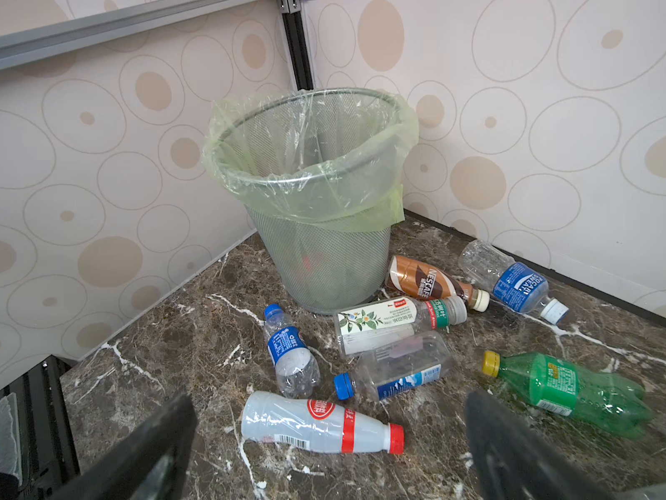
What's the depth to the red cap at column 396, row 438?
about 345 millimeters
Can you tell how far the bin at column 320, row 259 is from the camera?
about 398 millimeters
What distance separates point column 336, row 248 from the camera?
about 386 millimeters
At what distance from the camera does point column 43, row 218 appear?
about 453 millimeters
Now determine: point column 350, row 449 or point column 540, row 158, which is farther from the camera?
point column 540, row 158
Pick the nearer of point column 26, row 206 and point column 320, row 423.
point column 320, row 423
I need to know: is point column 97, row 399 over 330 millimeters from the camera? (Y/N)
Y
